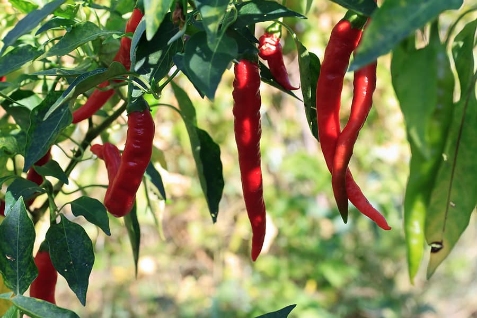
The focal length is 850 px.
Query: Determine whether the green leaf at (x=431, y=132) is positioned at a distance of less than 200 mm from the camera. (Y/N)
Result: N
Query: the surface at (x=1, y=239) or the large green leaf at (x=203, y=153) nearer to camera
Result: The closer one is the surface at (x=1, y=239).
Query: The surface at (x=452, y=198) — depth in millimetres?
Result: Somewhere near 420 mm.
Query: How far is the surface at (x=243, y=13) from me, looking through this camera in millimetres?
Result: 459 mm, roughly.
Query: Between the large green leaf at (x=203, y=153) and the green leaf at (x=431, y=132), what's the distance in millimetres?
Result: Roughly 219 mm.
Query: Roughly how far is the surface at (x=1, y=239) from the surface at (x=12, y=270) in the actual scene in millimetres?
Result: I get 18 mm.
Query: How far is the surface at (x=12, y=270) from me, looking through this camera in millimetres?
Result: Looks like 481 mm.
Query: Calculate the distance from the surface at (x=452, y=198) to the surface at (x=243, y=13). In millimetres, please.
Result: Straight line: 148 mm.
